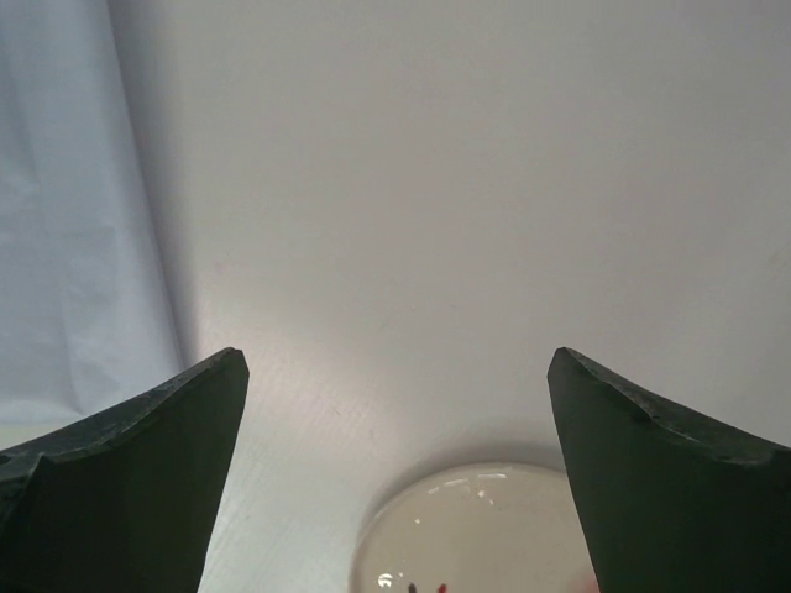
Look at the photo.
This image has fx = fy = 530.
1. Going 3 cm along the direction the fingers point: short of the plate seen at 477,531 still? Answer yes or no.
No.
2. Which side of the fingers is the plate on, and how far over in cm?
Approximately 5.1 cm right.
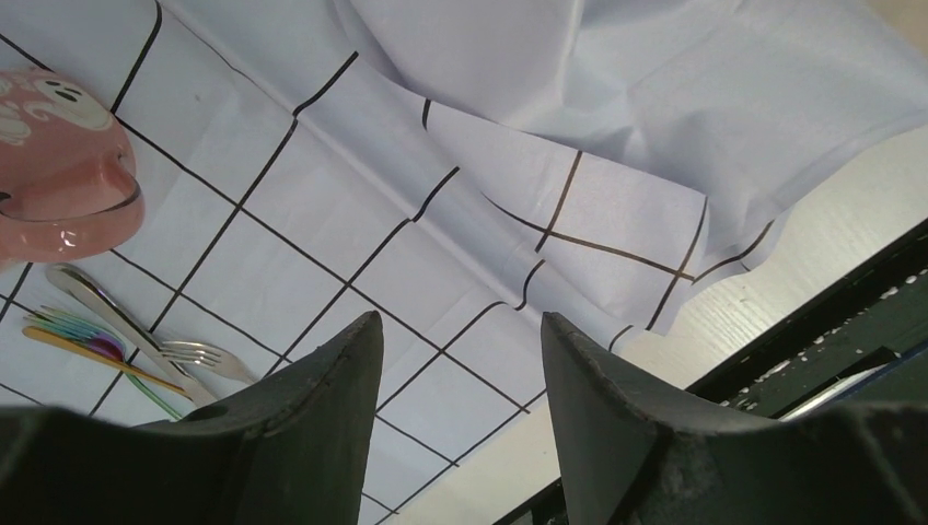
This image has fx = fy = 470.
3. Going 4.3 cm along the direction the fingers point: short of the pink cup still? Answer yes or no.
Yes.
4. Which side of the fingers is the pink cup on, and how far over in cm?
Approximately 18.7 cm left.
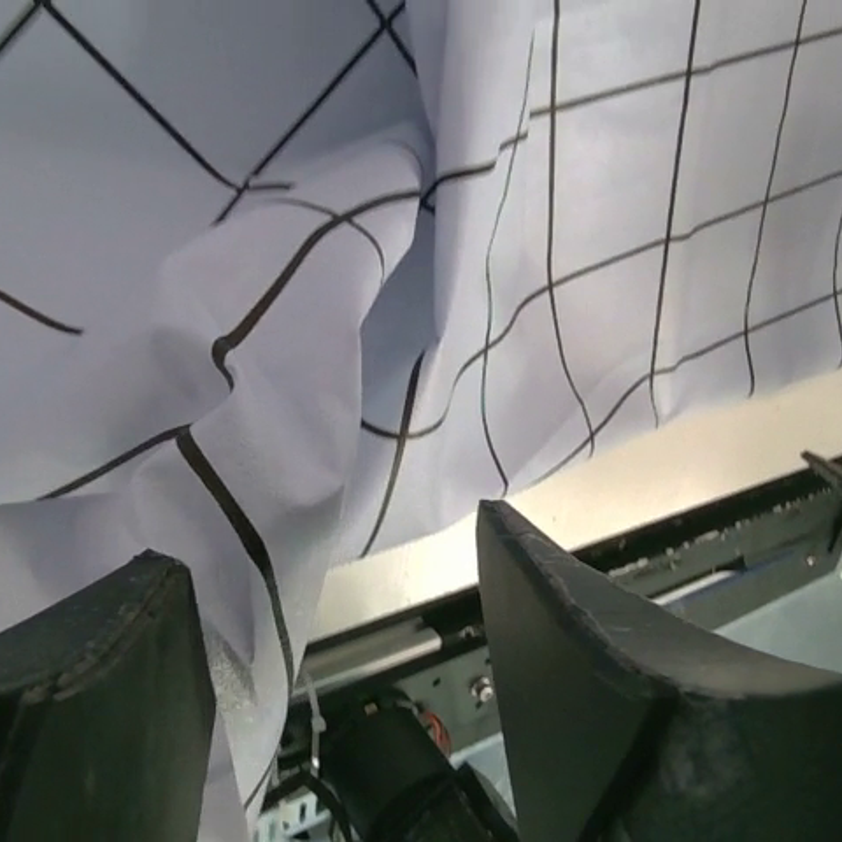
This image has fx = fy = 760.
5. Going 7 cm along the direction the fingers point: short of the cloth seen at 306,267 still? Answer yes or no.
Yes.
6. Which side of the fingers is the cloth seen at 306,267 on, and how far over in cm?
Approximately 1.4 cm left.
